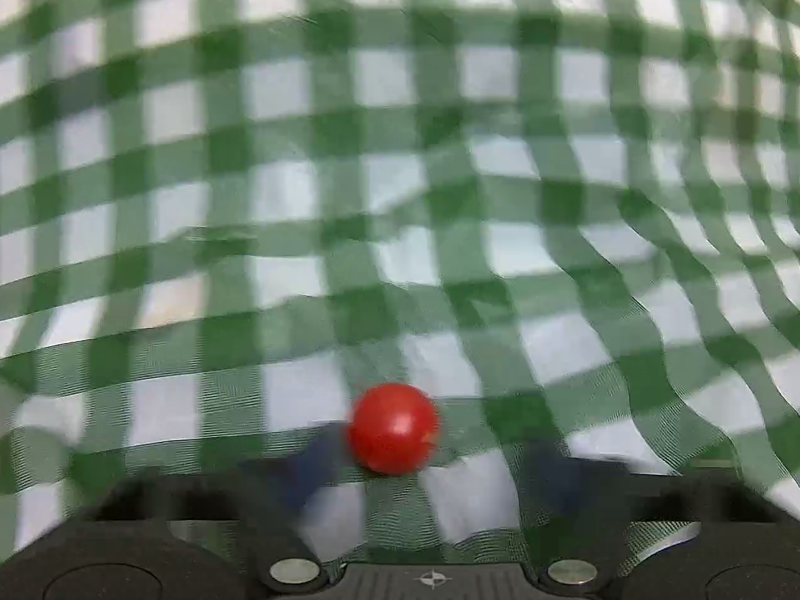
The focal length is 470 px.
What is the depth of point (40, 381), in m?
0.16
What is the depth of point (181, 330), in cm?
18.5
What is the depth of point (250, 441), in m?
0.16
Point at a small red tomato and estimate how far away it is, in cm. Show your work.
Position in the image: (394, 424)
Opposite edges: (382, 472), (405, 385)
Apparent size = √((405 - 382)² + (472 - 385)²) = 90 px
True size ≈ 2.9 cm
Depth = focal length × true size / apparent size = 470 × 2.9 / 90 = 15.1 cm
